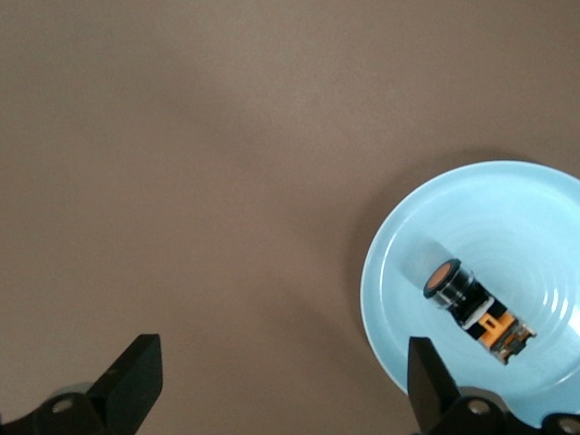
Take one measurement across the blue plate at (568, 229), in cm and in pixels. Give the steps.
Physical size ≈ 16.3 cm
Opposite edges: (482, 388), (540, 166)
Apparent size = √((540 - 482)² + (388 - 166)²) = 229 px
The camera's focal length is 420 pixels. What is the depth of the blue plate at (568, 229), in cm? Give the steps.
Distance from the camera = focal length · physical size / apparent size = 420 · 16.3 / 229 = 29.9 cm
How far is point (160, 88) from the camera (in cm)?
32.9
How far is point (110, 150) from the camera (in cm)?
33.9
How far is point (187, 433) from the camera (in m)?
0.345
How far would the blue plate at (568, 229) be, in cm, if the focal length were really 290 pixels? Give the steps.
Distance from the camera = focal length · physical size / apparent size = 290 · 16.3 / 229 = 20.6 cm
